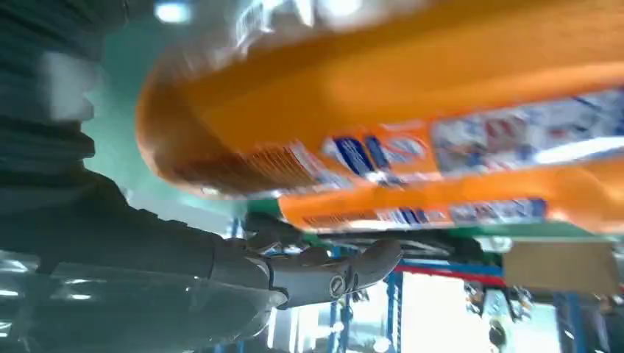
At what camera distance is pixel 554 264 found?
2.560ft

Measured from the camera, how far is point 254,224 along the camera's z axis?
27.12 inches

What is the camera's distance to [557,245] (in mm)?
782
